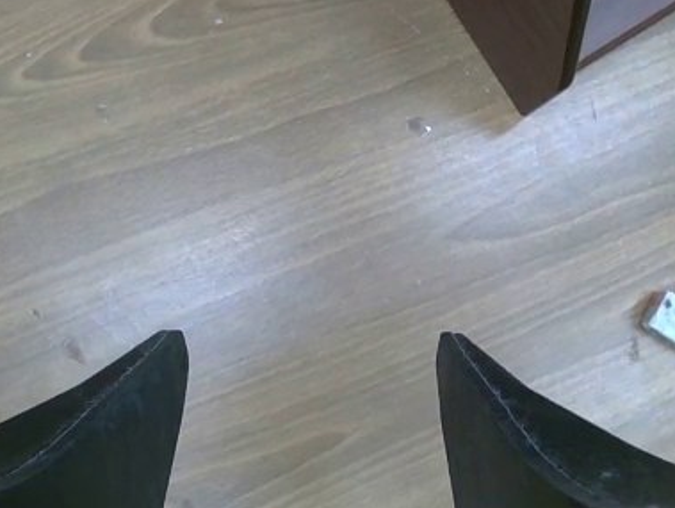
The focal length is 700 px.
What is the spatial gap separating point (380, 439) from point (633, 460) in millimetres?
255

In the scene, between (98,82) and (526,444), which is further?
(98,82)

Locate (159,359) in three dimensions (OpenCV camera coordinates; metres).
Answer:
(-0.033, 0.019, 0.129)

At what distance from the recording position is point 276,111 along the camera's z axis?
0.337m

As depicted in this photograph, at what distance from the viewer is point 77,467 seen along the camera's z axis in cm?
8.9

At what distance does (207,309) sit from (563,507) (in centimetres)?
27.2

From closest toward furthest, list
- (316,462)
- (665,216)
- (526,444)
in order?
1. (526,444)
2. (316,462)
3. (665,216)

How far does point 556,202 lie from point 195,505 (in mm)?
225

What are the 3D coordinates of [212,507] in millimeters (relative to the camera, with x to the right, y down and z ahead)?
(-57, 116, 317)

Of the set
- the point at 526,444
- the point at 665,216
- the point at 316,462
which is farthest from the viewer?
the point at 665,216

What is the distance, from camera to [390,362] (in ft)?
1.084

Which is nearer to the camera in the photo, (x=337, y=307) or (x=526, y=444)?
(x=526, y=444)

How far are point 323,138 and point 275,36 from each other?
0.181 feet

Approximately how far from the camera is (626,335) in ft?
1.122

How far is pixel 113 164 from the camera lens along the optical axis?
0.328m

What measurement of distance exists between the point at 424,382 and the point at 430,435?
25 millimetres

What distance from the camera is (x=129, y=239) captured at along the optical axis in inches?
12.80

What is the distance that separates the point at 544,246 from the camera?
1.124 ft

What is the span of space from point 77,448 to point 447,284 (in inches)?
10.31

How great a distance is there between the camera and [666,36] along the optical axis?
1.178ft

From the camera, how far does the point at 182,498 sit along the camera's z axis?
1.038 feet

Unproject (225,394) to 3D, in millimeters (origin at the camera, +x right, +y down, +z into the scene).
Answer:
(-52, 65, 322)
